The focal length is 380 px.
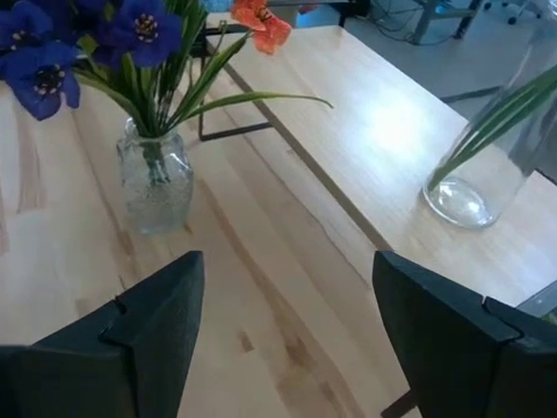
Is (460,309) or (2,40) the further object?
(2,40)

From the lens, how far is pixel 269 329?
1.167ft

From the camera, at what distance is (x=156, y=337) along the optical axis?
0.068 meters

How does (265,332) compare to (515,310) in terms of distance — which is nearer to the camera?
(515,310)

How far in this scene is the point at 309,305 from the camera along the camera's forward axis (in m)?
0.380

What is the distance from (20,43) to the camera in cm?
15.8

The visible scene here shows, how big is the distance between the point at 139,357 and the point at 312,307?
332mm

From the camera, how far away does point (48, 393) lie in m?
0.039

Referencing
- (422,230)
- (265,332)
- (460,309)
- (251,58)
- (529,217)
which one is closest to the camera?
(460,309)

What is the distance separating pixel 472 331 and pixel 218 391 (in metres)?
0.288

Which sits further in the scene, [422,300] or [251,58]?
[251,58]

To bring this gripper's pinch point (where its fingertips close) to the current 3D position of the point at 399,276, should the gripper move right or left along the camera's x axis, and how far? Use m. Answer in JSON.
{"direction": "right", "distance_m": 0.023}

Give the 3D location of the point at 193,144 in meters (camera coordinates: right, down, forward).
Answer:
(-0.119, -0.089, 0.517)

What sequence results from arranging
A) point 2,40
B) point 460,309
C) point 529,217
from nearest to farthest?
1. point 460,309
2. point 2,40
3. point 529,217

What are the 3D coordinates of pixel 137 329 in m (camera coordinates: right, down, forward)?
(-0.024, 0.020, 0.062)

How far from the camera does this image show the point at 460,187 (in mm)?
289

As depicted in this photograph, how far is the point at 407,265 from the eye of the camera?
0.094 meters

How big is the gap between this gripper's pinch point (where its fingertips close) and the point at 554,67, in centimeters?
20.6

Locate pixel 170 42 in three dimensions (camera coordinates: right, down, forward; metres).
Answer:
(-0.052, -0.080, 0.176)

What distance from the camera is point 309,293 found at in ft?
1.281

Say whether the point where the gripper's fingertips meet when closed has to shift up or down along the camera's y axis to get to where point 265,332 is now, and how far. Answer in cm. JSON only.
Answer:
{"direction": "down", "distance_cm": 9.8}

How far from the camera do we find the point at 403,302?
0.294 ft

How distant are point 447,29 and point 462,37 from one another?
16.4 centimetres

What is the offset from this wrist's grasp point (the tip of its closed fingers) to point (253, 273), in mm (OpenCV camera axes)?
(-32, 50, 285)

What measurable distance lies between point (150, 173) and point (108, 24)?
0.548ft

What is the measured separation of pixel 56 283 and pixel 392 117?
360 millimetres

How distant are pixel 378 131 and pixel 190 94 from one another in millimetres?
173
